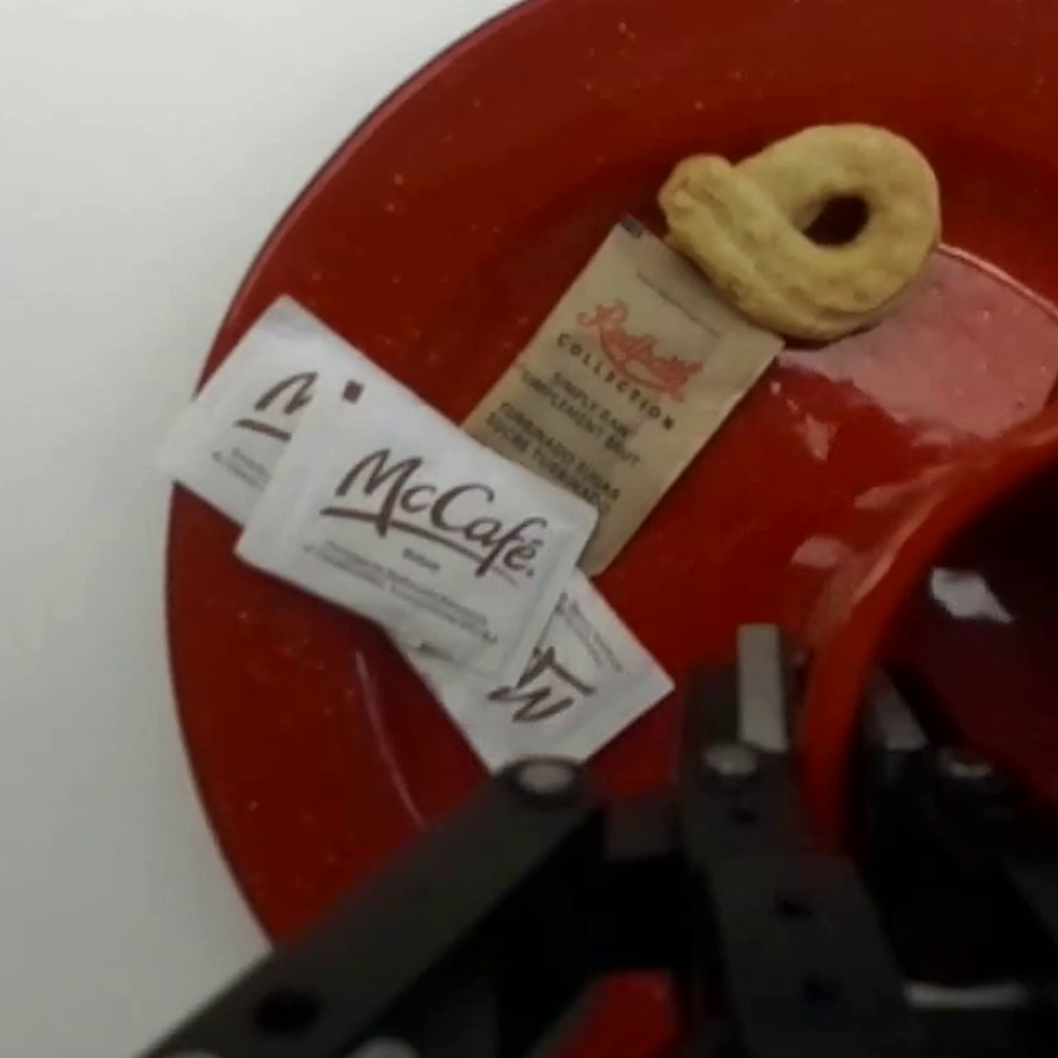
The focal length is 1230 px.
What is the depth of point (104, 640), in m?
0.271
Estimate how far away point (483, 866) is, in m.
0.109
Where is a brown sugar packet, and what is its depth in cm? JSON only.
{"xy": [642, 378], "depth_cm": 26.2}
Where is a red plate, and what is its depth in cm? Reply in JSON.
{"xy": [428, 162], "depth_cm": 24.6}
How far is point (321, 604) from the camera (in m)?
0.262
